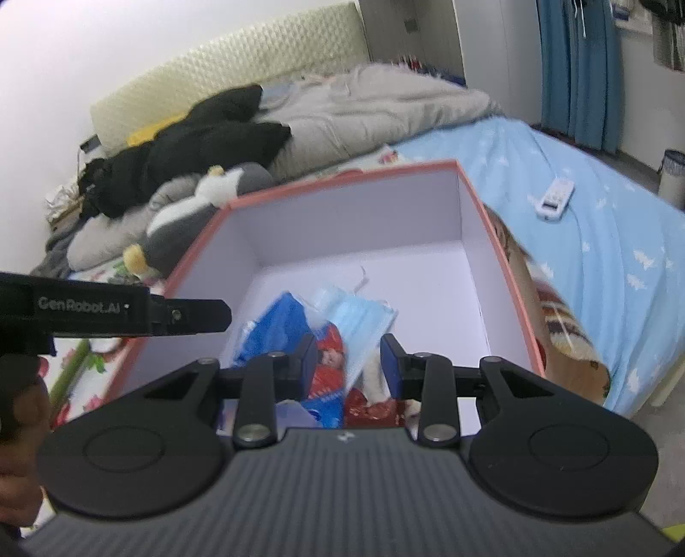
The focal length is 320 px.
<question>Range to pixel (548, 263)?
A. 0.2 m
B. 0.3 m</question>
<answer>B.</answer>
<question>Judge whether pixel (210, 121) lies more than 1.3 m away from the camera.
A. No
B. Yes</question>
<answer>A.</answer>
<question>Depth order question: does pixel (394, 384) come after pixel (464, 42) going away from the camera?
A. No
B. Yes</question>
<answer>A.</answer>
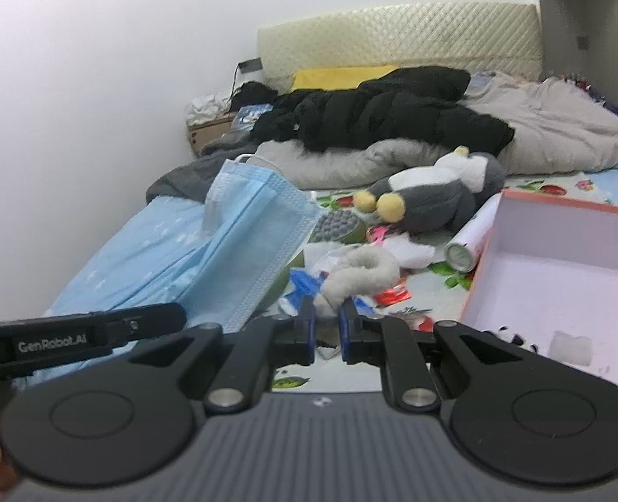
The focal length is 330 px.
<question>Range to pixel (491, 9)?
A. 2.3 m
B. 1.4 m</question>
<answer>B.</answer>
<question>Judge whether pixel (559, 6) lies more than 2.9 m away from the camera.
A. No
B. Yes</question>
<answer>A.</answer>
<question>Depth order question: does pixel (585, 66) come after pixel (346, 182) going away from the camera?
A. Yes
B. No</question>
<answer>A.</answer>
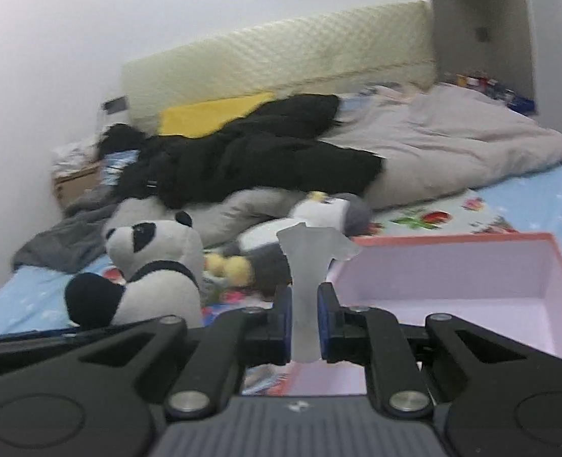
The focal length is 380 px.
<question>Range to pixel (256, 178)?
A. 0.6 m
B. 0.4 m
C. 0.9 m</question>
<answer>C.</answer>
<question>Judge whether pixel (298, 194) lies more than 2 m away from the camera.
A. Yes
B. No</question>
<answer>B.</answer>
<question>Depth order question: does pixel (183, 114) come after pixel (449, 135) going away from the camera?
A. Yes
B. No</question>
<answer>A.</answer>
